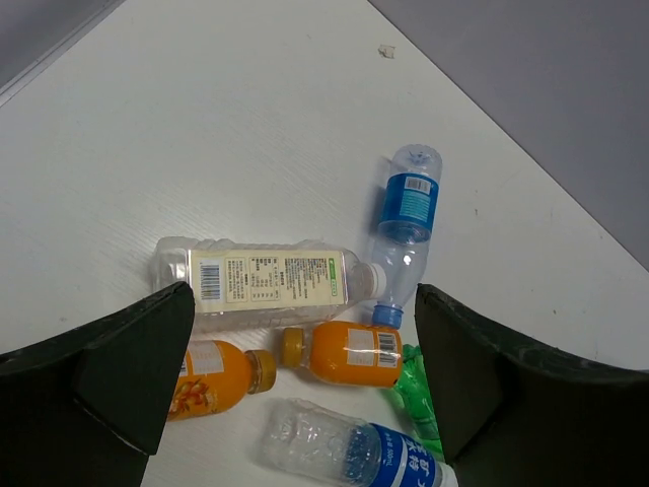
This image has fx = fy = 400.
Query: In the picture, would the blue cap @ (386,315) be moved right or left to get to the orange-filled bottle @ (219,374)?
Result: left
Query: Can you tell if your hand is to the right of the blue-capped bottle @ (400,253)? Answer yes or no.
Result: no
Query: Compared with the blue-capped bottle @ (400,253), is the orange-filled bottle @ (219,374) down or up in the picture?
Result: down
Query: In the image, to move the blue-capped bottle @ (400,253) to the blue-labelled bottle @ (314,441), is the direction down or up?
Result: down
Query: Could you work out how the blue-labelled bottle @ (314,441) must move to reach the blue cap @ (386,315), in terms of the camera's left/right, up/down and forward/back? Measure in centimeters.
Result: 7.8cm right / 12.8cm up / 2.2cm forward
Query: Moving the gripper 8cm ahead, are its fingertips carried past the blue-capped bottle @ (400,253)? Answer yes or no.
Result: no
